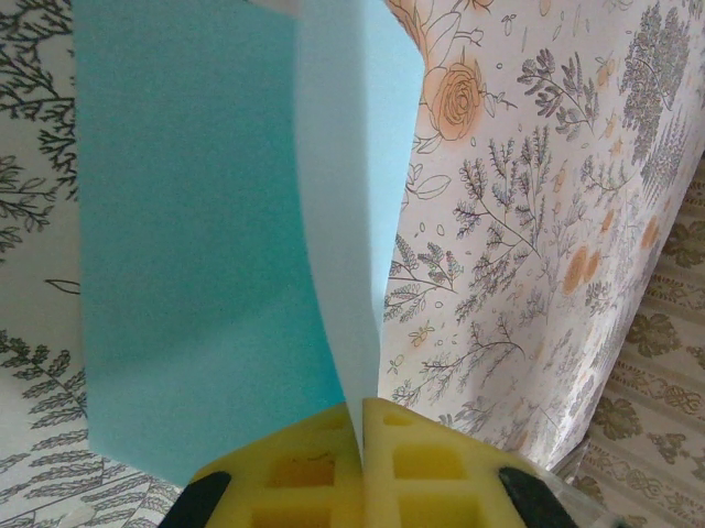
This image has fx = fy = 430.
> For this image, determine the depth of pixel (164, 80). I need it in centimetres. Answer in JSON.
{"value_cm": 8.3}
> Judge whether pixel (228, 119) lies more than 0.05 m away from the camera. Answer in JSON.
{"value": true}
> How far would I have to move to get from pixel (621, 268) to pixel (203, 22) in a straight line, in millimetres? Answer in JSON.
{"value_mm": 464}
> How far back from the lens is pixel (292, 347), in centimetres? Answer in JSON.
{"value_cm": 12.3}
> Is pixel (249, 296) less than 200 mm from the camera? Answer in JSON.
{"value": true}
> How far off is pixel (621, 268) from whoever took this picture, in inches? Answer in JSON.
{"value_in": 17.1}
